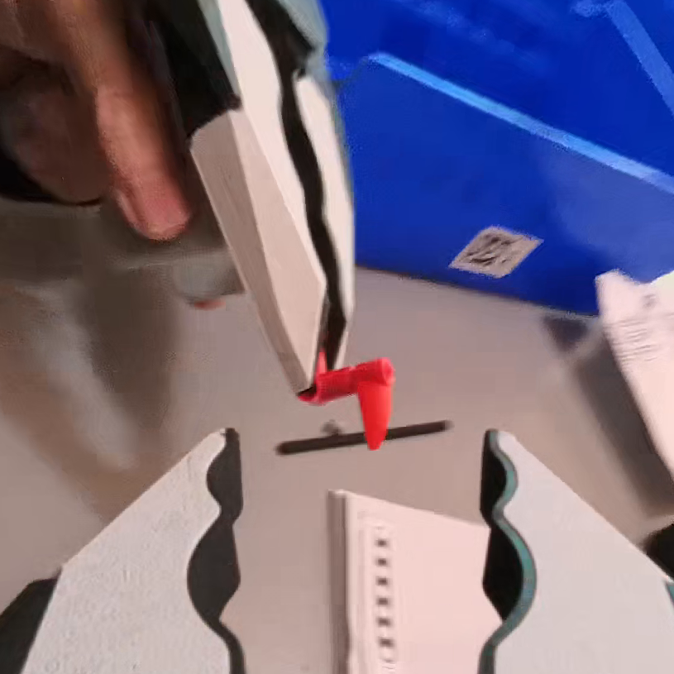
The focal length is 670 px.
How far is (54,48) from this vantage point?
197 millimetres

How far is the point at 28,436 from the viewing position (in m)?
0.22

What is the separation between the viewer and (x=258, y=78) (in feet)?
0.61

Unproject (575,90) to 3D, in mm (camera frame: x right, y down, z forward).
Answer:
(177, -171, 540)

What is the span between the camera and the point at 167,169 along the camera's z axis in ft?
0.59

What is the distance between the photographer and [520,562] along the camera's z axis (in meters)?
0.09

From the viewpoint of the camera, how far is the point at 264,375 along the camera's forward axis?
287 mm

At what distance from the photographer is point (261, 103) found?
18.1 cm

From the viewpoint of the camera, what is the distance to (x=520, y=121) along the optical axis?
0.999 feet

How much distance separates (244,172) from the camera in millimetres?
168
